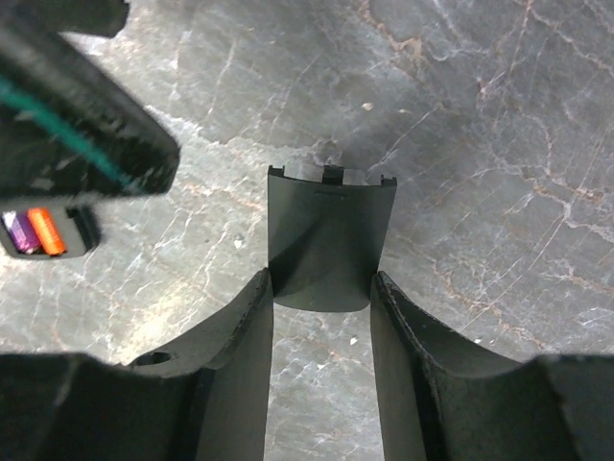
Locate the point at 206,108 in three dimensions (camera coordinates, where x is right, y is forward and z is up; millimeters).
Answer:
(-34, 145, 42)

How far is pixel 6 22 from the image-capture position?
49 millimetres

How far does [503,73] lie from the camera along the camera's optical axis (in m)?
0.130

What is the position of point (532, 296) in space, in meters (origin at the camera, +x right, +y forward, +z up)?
(0.097, 0.173, -0.028)

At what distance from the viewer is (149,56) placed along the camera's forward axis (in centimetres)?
13.8

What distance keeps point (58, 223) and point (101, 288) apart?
4.1 centimetres

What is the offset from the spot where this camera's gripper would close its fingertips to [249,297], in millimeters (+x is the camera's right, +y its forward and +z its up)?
(-22, -34, -1)

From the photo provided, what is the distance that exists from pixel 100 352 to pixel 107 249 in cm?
6.7

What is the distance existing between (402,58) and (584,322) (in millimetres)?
142

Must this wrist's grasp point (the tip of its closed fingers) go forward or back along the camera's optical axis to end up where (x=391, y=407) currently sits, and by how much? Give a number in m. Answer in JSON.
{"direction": "back", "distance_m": 0.054}

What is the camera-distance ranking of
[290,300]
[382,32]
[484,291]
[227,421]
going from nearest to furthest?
[227,421] < [382,32] < [290,300] < [484,291]

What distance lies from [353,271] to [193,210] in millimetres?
70

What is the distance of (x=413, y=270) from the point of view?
0.563 feet

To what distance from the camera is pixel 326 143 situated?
0.483ft

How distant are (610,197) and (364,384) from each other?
139 mm

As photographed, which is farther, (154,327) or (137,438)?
(154,327)

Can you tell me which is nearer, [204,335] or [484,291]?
[204,335]

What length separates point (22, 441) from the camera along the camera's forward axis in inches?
1.24

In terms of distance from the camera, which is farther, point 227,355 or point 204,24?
point 204,24

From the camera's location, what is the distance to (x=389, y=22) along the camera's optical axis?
0.413 ft

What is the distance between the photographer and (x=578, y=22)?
120 mm

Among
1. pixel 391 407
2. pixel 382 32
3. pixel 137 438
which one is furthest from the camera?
pixel 382 32

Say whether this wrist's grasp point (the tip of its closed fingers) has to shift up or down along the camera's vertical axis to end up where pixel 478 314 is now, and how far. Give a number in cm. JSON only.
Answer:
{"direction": "down", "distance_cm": 2.0}

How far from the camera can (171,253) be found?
178 millimetres

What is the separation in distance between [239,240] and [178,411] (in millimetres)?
122

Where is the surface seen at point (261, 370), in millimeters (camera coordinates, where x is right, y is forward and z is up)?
(-12, 107, -36)

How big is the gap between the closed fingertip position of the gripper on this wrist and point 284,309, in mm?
47
